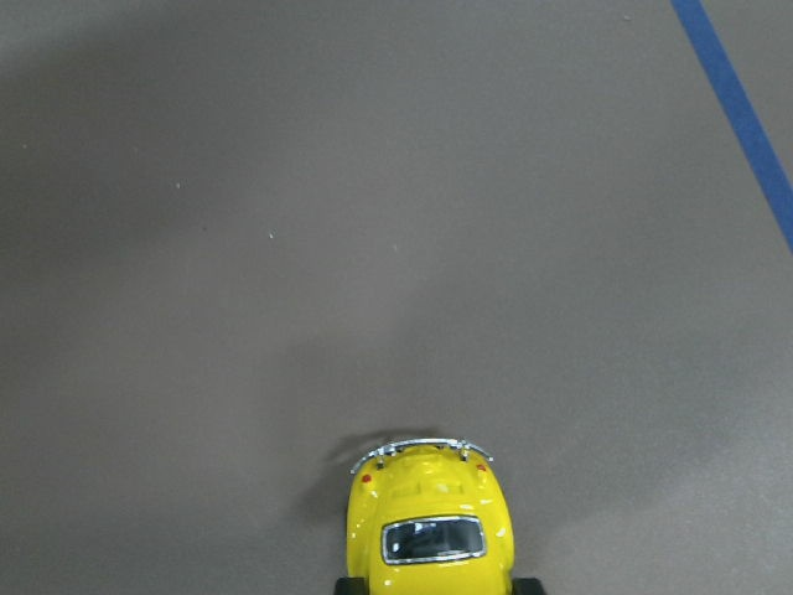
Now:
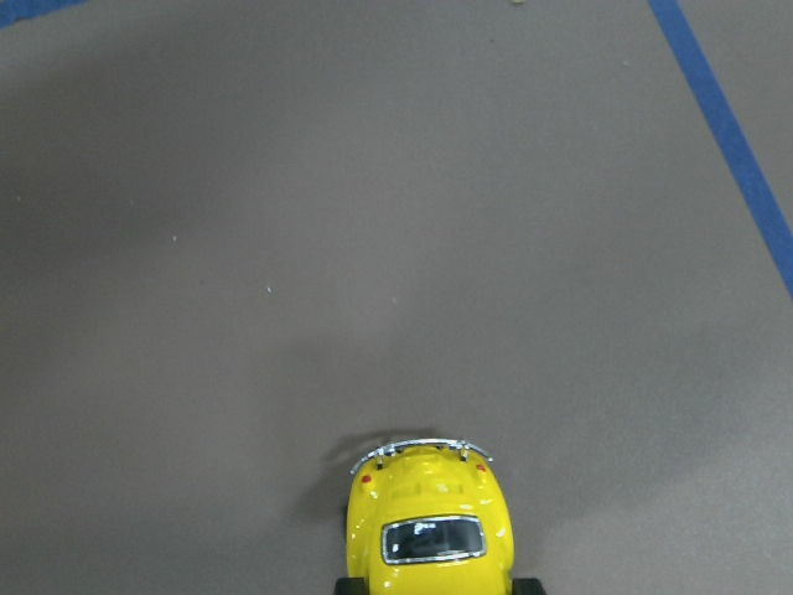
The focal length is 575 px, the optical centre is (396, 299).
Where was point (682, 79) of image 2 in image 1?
[698, 68]
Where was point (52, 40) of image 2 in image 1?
out of view
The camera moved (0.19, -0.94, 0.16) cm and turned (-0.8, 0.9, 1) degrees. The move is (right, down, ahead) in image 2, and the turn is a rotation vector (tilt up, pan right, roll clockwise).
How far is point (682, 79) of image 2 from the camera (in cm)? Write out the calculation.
Same point in image 1: (698, 68)
Lens distortion: small
With the camera's turn undone = (698, 68) rotated by (0.8, -0.9, -1) degrees = (684, 55)
Parallax in y = 55 - 79 = -24 px
Pixels from centre = 55 - 299 = -244 px
Depth = (focal length * move down - pixels from centre * move ahead) / parallax = (575 * (-0.94) - (-244) * 0.16) / (-24) = (-540.5 - (-39.04)) / (-24) = -501.46 / (-24) = 20.9 cm
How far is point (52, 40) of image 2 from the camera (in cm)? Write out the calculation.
Same point in image 1: out of view, so can't triangulate
Depth by eye ~ 19.9 cm
